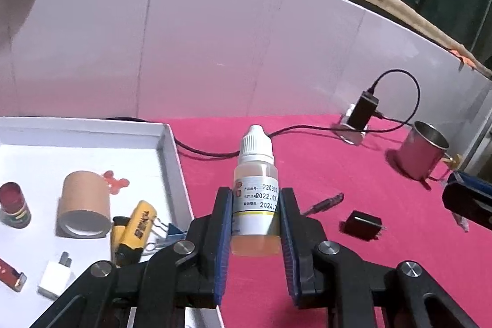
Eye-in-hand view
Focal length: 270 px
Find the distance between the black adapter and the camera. around 31.3 centimetres
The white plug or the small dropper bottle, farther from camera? the white plug
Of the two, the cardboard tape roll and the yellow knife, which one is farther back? the yellow knife
